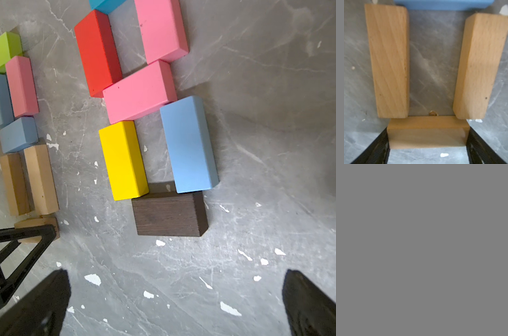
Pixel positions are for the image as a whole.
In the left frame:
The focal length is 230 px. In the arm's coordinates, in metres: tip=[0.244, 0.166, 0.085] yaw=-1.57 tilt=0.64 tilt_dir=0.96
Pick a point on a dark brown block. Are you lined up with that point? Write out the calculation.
Dark brown block: pixel (169, 214)
Where the gripper would land if lowered straight down: (230, 218)
Error right in the picture: about -0.041 m
Error up in the picture: about -0.002 m
Picture right, in the arm's axes = (cos(yaw), sin(yaw)) = (cos(-1.57), sin(-1.57)) = (0.001, -1.000)
Picture up, in the arm's axes = (-sin(yaw), cos(yaw)) = (1.000, 0.001)
Move = error right * picture right + error up * picture up = -0.041 * (0.001, -1.000) + (-0.002) * (1.000, 0.001) = (-0.002, 0.041) m
Goal = tip + move = (0.244, 0.166) + (-0.002, 0.041) = (0.242, 0.207) m
Length of the move = sqrt((-0.002)^2 + 0.041^2) = 0.041 m
Lined up (within 0.02 m)? 0.041 >= 0.02, so no
